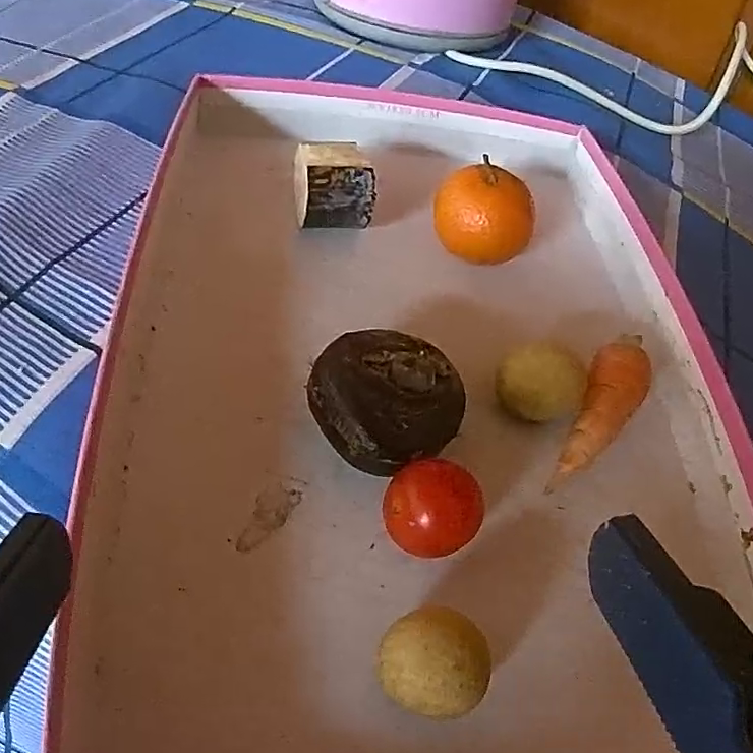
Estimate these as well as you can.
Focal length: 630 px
Relative to the camera, the tomato sits at a depth of 145 millimeters.
The width of the tomato is 25 millimeters.
By my estimate, the pale round fruit near 432,650 is 122 millimeters from the camera.
A straight line from the tomato near 432,499 to the pale round fruit near 432,650 would be 37 millimeters long.
